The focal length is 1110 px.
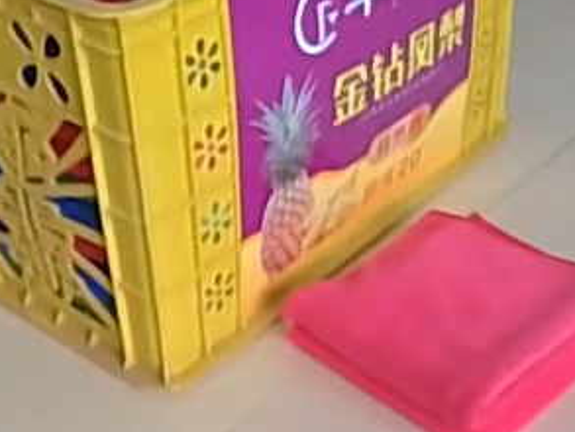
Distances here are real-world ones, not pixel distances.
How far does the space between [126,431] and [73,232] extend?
0.138 meters

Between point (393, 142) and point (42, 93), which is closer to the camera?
point (42, 93)

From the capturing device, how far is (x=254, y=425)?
0.765 metres

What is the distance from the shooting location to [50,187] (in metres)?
0.769

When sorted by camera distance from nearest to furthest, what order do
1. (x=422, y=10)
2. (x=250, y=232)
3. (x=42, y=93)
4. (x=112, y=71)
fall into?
1. (x=112, y=71)
2. (x=42, y=93)
3. (x=250, y=232)
4. (x=422, y=10)

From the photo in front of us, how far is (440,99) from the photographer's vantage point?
96.0cm

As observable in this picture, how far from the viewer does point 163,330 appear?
77.1 cm

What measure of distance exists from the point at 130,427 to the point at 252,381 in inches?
3.49

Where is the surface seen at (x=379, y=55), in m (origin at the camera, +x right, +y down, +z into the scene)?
(0.071, -0.123, 0.844)

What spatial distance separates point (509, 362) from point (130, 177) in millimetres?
271

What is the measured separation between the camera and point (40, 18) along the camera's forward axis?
676 mm

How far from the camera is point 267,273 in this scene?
844 millimetres

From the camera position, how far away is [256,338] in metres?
0.832

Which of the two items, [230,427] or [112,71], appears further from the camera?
[230,427]

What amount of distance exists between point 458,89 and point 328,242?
20.0cm

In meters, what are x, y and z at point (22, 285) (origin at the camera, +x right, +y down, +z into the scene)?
(-0.202, 0.052, 0.873)

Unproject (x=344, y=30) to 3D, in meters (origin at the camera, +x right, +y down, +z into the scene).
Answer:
(0.041, -0.133, 0.790)

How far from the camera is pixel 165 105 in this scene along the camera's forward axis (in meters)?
0.678

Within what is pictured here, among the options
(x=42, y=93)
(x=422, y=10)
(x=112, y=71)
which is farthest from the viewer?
(x=422, y=10)

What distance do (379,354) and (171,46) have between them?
256 millimetres

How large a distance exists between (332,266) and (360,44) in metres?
0.199

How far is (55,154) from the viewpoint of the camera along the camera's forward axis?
2.424 ft
